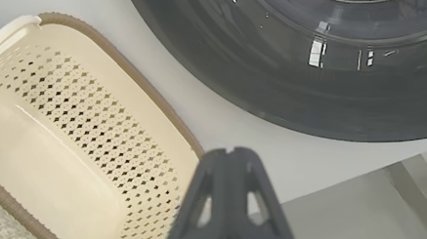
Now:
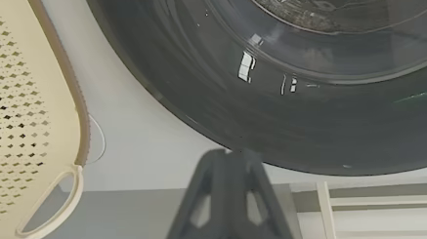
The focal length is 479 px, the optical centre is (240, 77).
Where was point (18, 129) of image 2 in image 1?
[150, 182]
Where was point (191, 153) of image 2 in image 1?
[311, 156]
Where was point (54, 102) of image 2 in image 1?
[174, 148]
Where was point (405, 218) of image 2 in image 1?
out of view
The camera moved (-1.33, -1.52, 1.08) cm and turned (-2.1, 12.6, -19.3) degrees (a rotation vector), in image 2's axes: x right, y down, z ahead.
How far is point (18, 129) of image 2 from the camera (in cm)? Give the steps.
Same point in image 1: (150, 182)
Lens distortion: small
Corrected for the turn = (150, 182) rotated by (2.1, -12.6, 19.3) degrees = (7, 115)
Disparity in y = 115 - 129 = -14 px
Pixels from centre = 115 - 77 = 38 px
Depth = (focal length × move down - pixels from centre × move ahead) / disparity = (479 × (-1.52) - 38 × 1.08) / (-14) = (-728.08 - 41.04) / (-14) = -769.12 / (-14) = 54.9 cm
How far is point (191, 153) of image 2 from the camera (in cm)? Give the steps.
Same point in image 1: (311, 156)
Lens distortion: small
Corrected for the turn = (311, 156) rotated by (2.1, -12.6, 19.3) degrees = (180, 139)
Disparity in y = 139 - 153 = -14 px
Pixels from centre = 139 - 77 = 62 px
Depth = (focal length × move down - pixels from centre × move ahead) / disparity = (479 × (-1.52) - 62 × 1.08) / (-14) = (-728.08 - 66.96) / (-14) = -795.04 / (-14) = 56.8 cm
